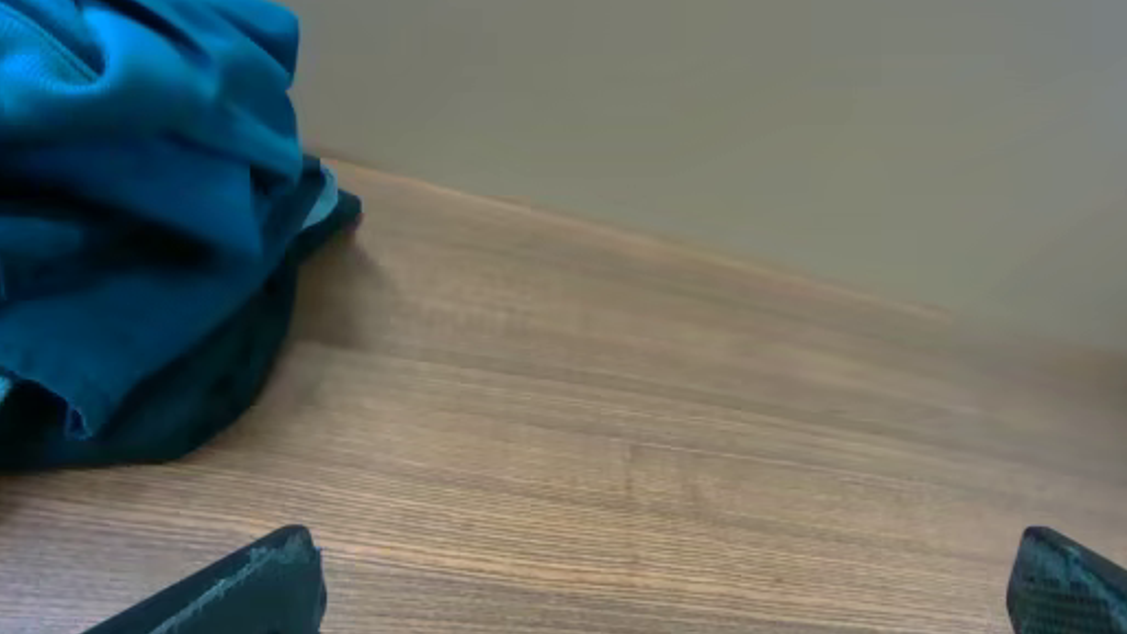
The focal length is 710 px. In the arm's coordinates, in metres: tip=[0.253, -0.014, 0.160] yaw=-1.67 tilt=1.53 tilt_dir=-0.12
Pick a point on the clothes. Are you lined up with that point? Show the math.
Clothes: pixel (101, 156)
Where the gripper would land if it went straight down: below the picture
Error right in the picture ≈ -0.187 m
Error up in the picture ≈ 0.170 m
Picture right, in the arm's axes = (cos(yaw), sin(yaw)) = (cos(-1.67), sin(-1.67)) = (-0.099, -0.995)
Picture up, in the arm's axes = (-sin(yaw), cos(yaw)) = (0.995, -0.099)
Move = error right × picture right + error up × picture up = -0.187 × (-0.099, -0.995) + 0.170 × (0.995, -0.099) = (0.188, 0.169) m
Goal = tip + move = (0.253, -0.014) + (0.188, 0.169) = (0.441, 0.155) m
Distance to move = √(0.188² + 0.169²) = 0.253 m
Lined up (within 0.02 m)? 0.253 ≥ 0.02, so no
